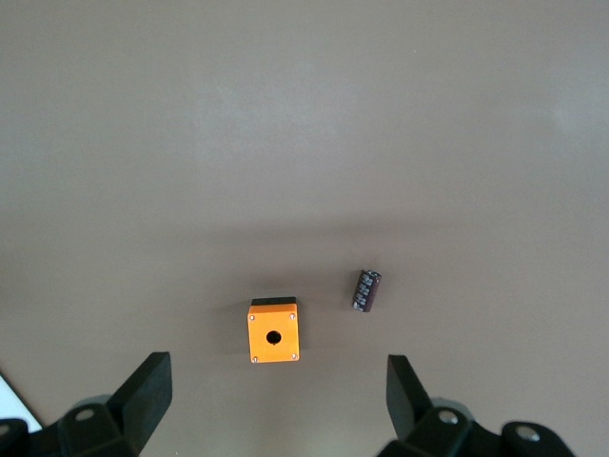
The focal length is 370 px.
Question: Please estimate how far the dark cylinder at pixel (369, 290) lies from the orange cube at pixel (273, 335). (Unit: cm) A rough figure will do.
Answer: Approximately 16 cm.

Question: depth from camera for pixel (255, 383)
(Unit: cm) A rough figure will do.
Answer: Estimated at 62 cm.

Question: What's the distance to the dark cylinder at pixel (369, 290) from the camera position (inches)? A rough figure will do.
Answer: Close to 22 in.

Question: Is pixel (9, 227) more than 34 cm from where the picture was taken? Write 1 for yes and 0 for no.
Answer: 1

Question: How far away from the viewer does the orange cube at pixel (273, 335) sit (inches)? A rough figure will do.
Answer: I'd estimate 22 in.

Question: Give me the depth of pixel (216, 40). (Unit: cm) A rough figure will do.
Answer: Roughly 52 cm from the viewpoint.

